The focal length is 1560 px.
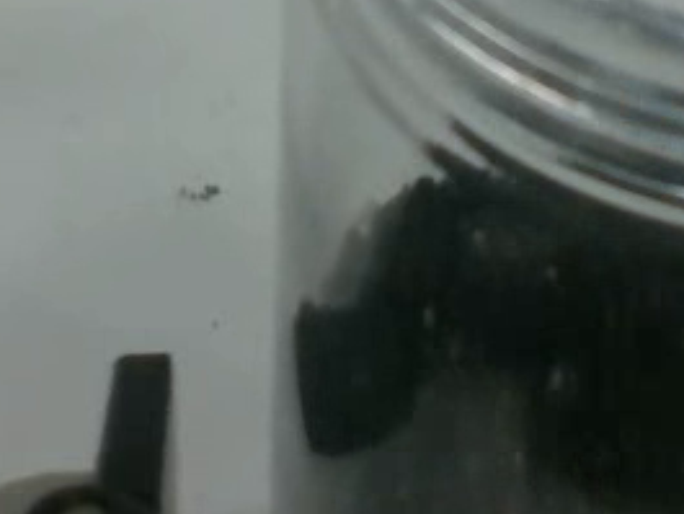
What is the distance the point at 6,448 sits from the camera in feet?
0.854

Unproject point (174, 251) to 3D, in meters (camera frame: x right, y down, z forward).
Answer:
(-0.030, -0.001, 0.282)

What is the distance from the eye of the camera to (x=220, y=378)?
10.58 inches

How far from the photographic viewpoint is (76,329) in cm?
27.2

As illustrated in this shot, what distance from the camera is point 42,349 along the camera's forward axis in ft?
0.885

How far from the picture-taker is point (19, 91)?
298 mm

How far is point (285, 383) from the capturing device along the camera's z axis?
26.8 centimetres

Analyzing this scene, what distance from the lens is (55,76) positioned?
30.1 centimetres

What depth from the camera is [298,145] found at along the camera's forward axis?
0.291m

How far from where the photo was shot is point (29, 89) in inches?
11.77

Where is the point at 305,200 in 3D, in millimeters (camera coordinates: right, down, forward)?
(-7, -10, 285)
